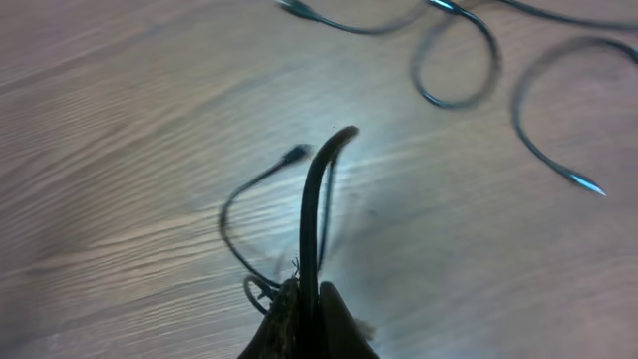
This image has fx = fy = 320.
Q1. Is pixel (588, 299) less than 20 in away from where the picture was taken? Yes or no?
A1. yes

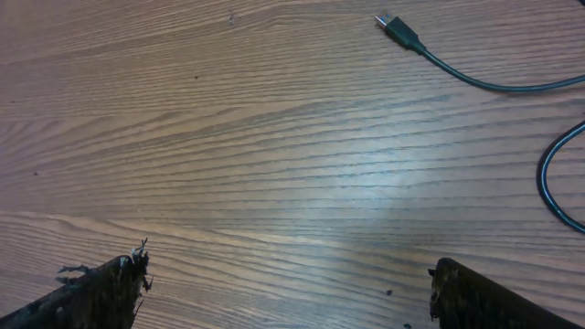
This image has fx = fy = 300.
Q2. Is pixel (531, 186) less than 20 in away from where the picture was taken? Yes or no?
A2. yes

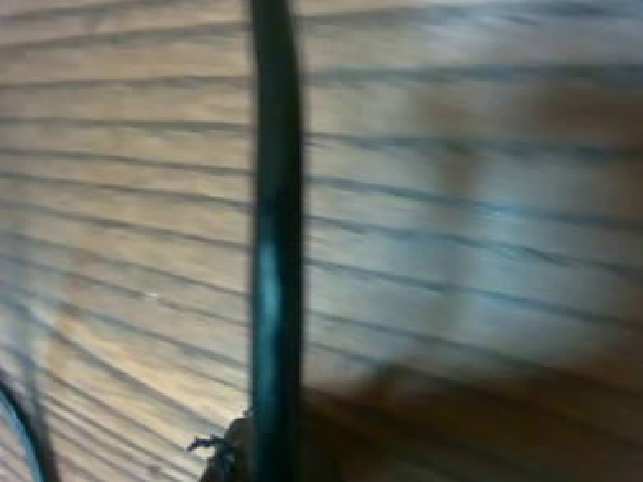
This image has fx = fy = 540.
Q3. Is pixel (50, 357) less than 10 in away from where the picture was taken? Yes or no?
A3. yes

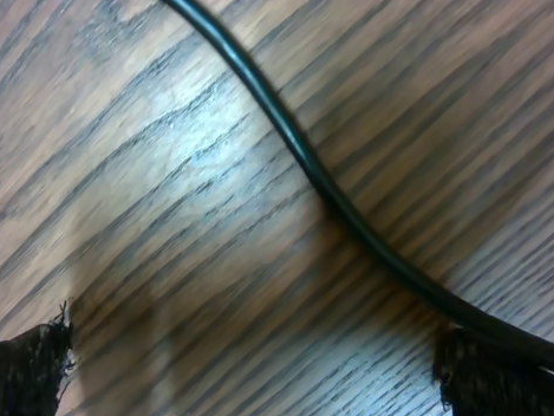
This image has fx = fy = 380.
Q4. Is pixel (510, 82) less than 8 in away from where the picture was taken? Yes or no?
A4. yes

